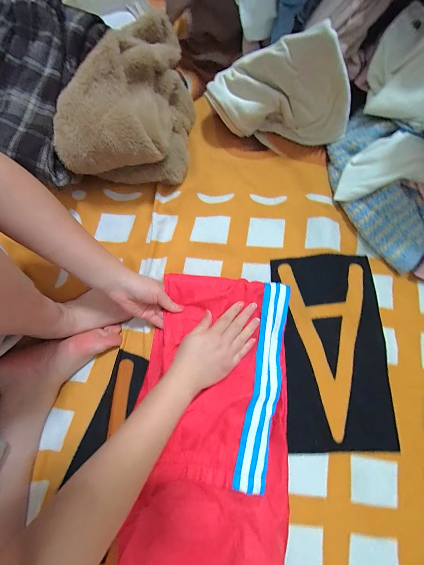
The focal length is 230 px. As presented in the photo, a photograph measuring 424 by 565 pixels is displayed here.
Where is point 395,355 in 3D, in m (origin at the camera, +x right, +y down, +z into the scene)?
(0.304, 0.121, 0.380)

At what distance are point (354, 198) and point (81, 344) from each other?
538 millimetres

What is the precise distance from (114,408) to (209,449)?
0.531 ft

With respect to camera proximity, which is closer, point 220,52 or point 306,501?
point 306,501

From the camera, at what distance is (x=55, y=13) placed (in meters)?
0.375

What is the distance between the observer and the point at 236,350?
0.353 m

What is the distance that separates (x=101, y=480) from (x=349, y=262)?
47.0cm

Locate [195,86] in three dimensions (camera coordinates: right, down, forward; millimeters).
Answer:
(-36, -425, 497)

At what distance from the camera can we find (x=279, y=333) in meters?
0.359

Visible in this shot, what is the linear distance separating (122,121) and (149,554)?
59.5 cm

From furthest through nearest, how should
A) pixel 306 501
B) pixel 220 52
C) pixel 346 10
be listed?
1. pixel 220 52
2. pixel 346 10
3. pixel 306 501

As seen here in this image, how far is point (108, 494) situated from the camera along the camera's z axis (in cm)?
22.1

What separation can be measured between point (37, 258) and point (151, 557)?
49.5 cm

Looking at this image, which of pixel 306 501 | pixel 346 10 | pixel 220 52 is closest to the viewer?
pixel 306 501

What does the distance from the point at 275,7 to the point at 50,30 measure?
0.371 m

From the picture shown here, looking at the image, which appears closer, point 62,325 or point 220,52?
point 62,325

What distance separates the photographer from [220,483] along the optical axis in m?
0.304

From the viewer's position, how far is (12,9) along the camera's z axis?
1.204 ft

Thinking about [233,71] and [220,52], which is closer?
[233,71]

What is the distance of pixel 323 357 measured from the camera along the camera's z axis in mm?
382

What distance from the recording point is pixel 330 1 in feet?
1.236

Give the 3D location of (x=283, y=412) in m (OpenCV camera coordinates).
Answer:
(0.107, 0.196, 0.345)

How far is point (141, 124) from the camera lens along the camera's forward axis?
0.348 meters
